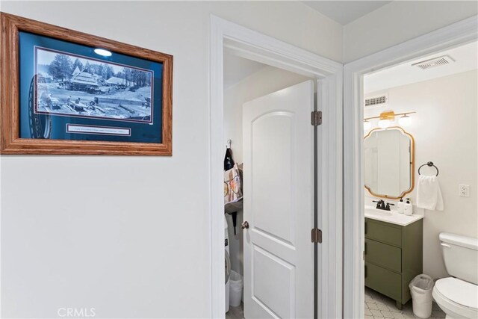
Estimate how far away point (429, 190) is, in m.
2.44
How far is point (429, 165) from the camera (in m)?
2.50
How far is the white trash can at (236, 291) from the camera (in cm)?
240.0
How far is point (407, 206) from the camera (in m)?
2.60
